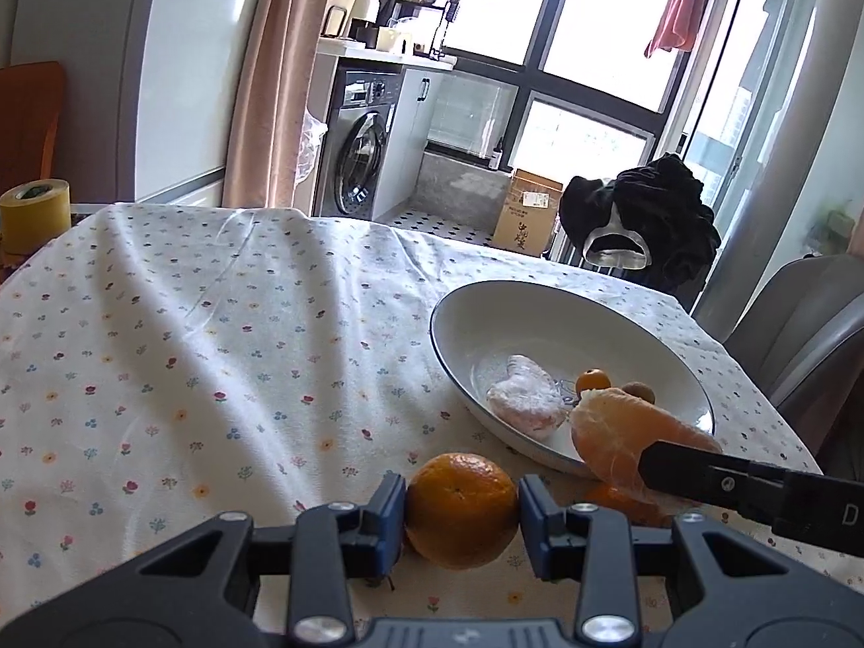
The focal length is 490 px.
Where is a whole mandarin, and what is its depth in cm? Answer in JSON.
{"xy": [462, 510], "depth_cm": 13.1}
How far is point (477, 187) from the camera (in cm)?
276.1
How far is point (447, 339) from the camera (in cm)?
31.1
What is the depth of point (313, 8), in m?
0.941
